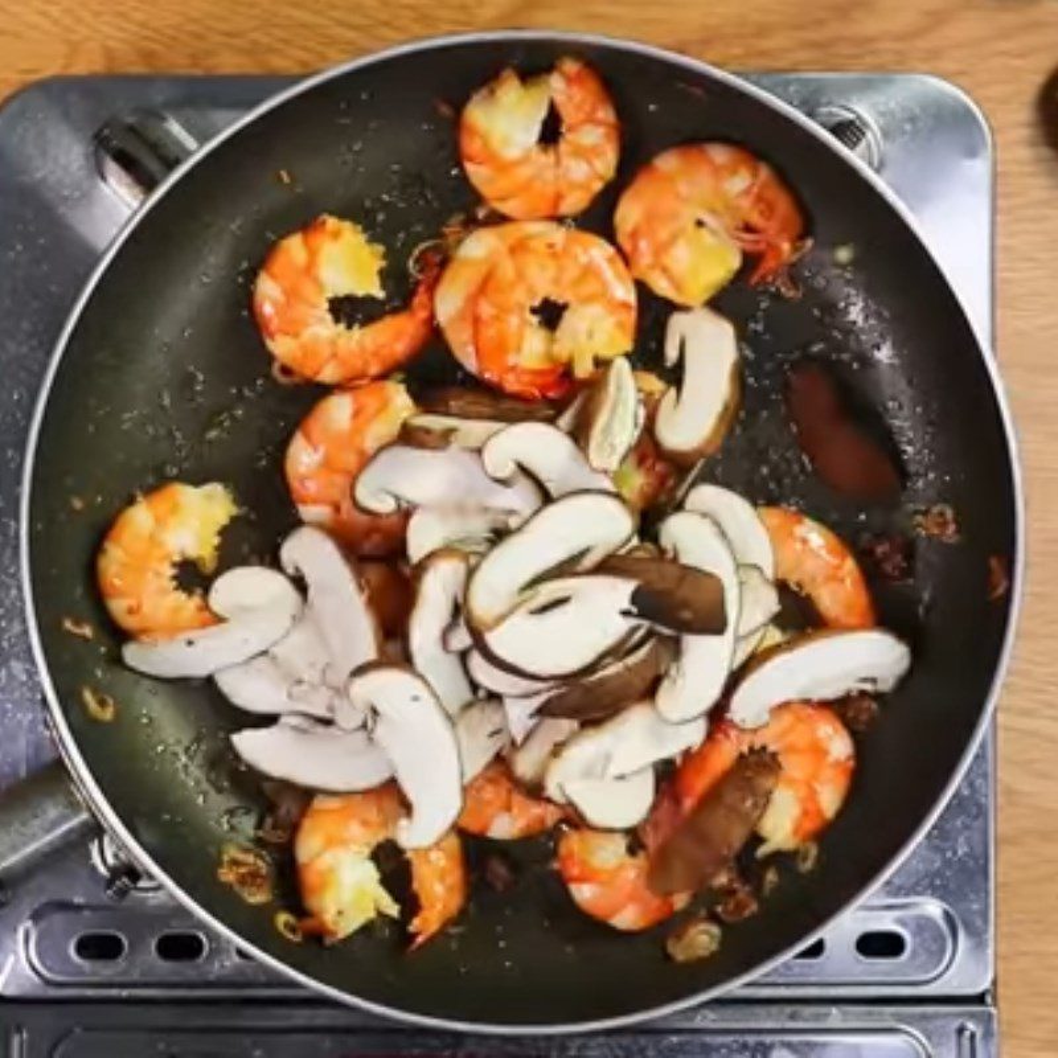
[request] Measured side to side, is the pan rim @ column 27, row 489 larger than 0.2 m?
[reply] yes
[request] Measured side to side, is the frying pan @ column 237, row 422 larger than 0.13 m?
[reply] yes
[request] Measured side to side, is the cooked shrimp @ column 536, row 306 larger than 0.1 m?
[reply] no
[request] Estimate the true distance between the white mushroom slice @ column 700, row 651 and the pan rim @ column 27, row 489. In m, please.
[reply] 0.191
